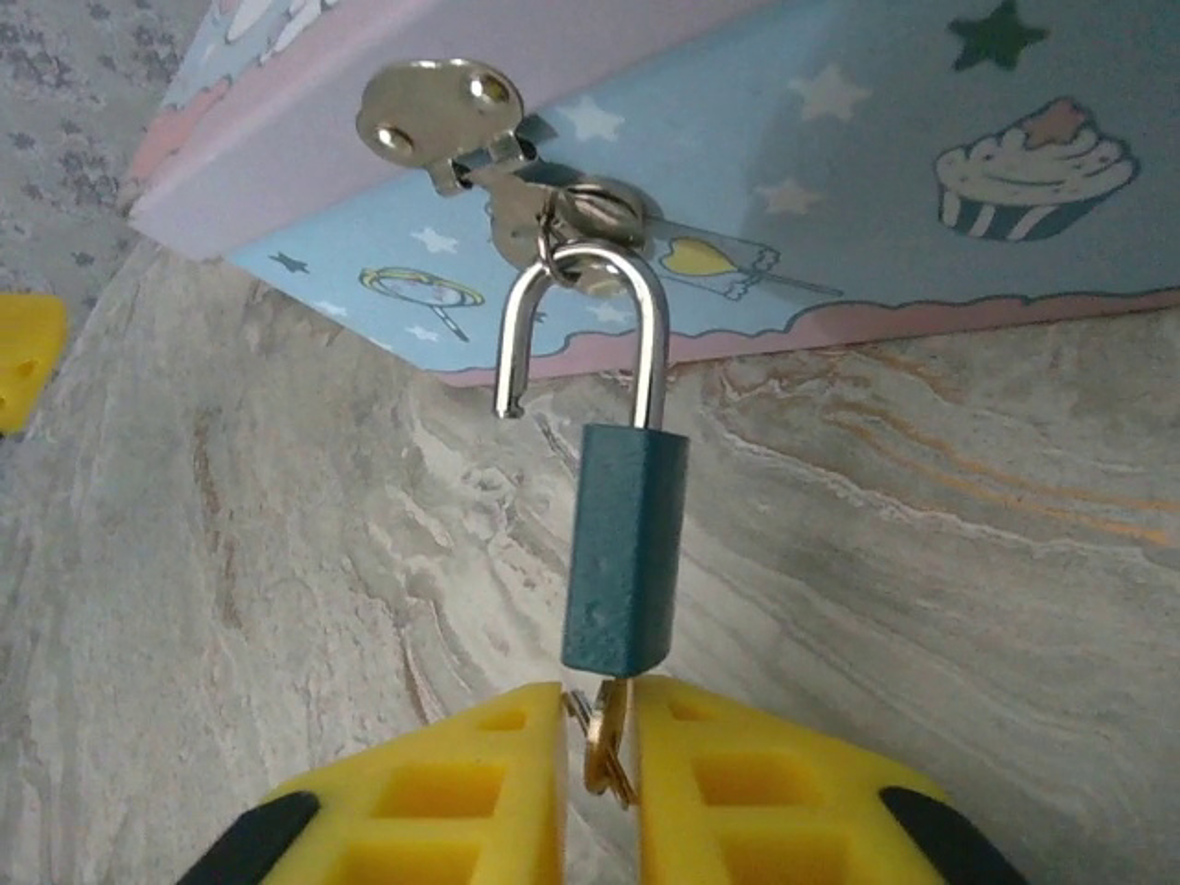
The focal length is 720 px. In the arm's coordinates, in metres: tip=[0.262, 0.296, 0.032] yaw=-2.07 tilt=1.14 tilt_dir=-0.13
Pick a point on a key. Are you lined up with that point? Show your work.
Key: pixel (607, 753)
Going straight down, the gripper lands at: (671, 732)
Gap right in the image ≈ 0.007 m, after correcting for the viewing angle (in raw pixels, the point is left of the landing spot)
Gap up in the image ≈ -0.007 m
Image right, in the arm's axes = (cos(yaw), sin(yaw)) = (cos(-2.07), sin(-2.07)) = (-0.479, -0.878)
Image up, in the arm's axes = (-sin(yaw), cos(yaw)) = (0.878, -0.479)
Move = gap right × image right + gap up × image up = 0.007 × (-0.479, -0.878) + (-0.007) × (0.878, -0.479) = (-0.009, -0.003) m
Target = tip + move = (0.262, 0.296) + (-0.009, -0.003) = (0.253, 0.293) m
Distance to move = √((-0.009)² + (-0.003)²) = 0.009 m
Lined up (within 0.02 m)? 0.009 < 0.02, so yes
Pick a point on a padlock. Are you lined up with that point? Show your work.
Padlock: pixel (624, 548)
Going straight down, the gripper lands at: (671, 732)
Gap right in the image ≈ 0.020 m, after correcting for the viewing angle (in raw pixels, the point is left of the landing spot)
Gap up in the image ≈ 0.011 m
Image right, in the arm's axes = (cos(yaw), sin(yaw)) = (cos(-2.07), sin(-2.07)) = (-0.479, -0.878)
Image up, in the arm's axes = (-sin(yaw), cos(yaw)) = (0.878, -0.479)
Move = gap right × image right + gap up × image up = 0.020 × (-0.479, -0.878) + 0.011 × (0.878, -0.479) = (0.000, -0.023) m
Target = tip + move = (0.262, 0.296) + (0.000, -0.023) = (0.262, 0.273) m
Distance to move = √(0.000² + (-0.023)²) = 0.023 m
Lined up (within 0.02 m)? 0.023 ≥ 0.02, so no
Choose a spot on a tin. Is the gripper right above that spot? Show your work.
Tin: pixel (885, 203)
Going straight down, the gripper lands at: (671, 732)
Gap right in the image ≈ 0.053 m
Gap up in the image ≈ 0.043 m
Image right, in the arm's axes = (cos(yaw), sin(yaw)) = (cos(-2.07), sin(-2.07)) = (-0.479, -0.878)
Image up, in the arm's axes = (-sin(yaw), cos(yaw)) = (0.878, -0.479)
Move = gap right × image right + gap up × image up = 0.053 × (-0.479, -0.878) + 0.043 × (0.878, -0.479) = (0.012, -0.067) m
Target = tip + move = (0.262, 0.296) + (0.012, -0.067) = (0.274, 0.229) m
Distance to move = √(0.012² + (-0.067)²) = 0.068 m
Lined up (within 0.02 m)? 0.068 ≥ 0.02, so no
